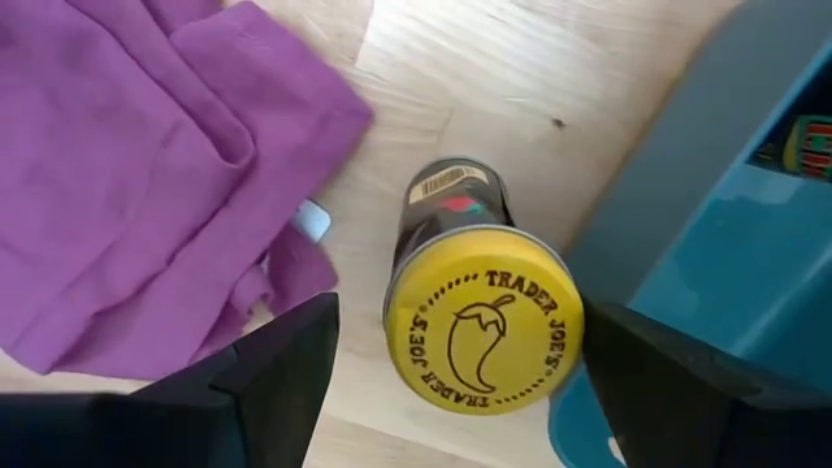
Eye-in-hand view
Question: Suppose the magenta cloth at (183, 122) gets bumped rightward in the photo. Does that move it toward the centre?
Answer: Yes

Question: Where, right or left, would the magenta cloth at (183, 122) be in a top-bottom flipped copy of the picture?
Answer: Left

